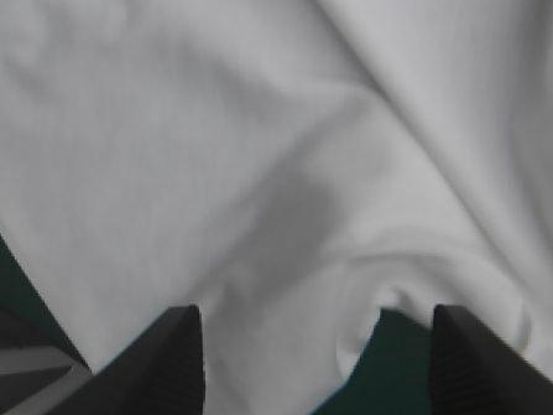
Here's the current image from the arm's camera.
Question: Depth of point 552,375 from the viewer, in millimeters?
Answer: About 221 millimeters.

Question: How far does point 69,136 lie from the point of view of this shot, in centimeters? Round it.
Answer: About 25 centimeters.

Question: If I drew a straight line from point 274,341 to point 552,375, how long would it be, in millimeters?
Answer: About 103 millimeters.

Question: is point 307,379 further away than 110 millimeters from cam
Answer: Yes.

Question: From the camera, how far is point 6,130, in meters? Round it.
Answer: About 0.25 meters.

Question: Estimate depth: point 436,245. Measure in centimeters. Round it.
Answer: About 22 centimeters.

